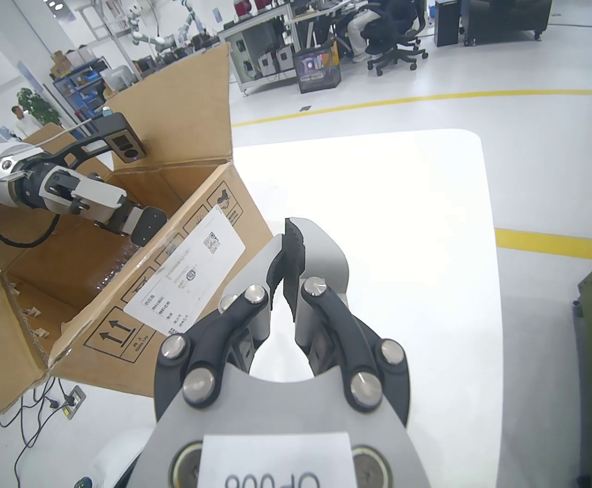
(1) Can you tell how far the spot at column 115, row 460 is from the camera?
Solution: 8.6 in
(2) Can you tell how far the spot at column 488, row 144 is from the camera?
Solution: 48.4 in
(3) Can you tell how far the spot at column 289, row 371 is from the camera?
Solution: 9.5 in
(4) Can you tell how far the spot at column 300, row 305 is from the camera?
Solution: 3.4 in
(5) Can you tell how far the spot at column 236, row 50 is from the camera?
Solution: 121.1 in
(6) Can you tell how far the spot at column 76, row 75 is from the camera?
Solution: 149.4 in
